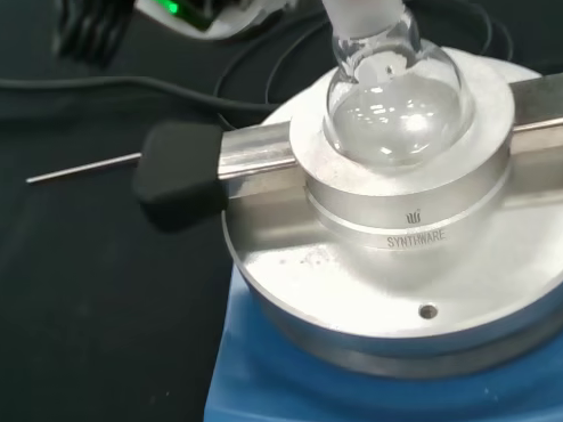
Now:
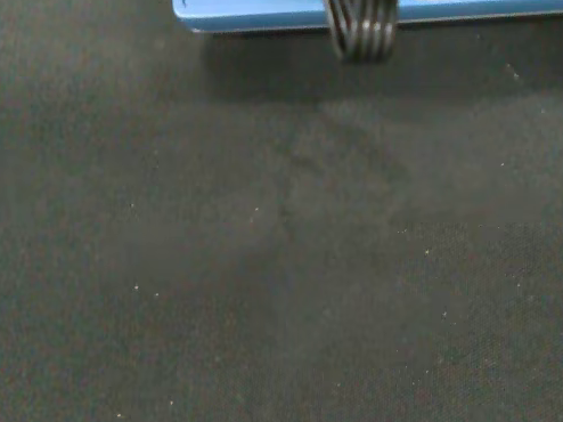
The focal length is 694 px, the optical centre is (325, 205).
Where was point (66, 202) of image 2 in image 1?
out of view
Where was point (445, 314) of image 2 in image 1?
out of view
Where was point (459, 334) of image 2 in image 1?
out of view
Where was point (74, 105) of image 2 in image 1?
out of view
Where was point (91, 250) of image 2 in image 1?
out of view
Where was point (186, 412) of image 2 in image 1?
out of view
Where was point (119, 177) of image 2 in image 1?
out of view
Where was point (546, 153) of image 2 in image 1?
out of view
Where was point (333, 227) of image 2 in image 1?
out of view
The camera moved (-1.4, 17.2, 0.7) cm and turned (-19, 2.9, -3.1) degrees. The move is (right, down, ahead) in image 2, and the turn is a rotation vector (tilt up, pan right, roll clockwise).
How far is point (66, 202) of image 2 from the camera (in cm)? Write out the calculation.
Same point in image 1: out of view, so can't triangulate
Estimated depth ≈ 23.0 cm
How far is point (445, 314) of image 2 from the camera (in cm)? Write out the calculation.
Same point in image 1: out of view, so can't triangulate
Estimated depth ≈ 20.4 cm
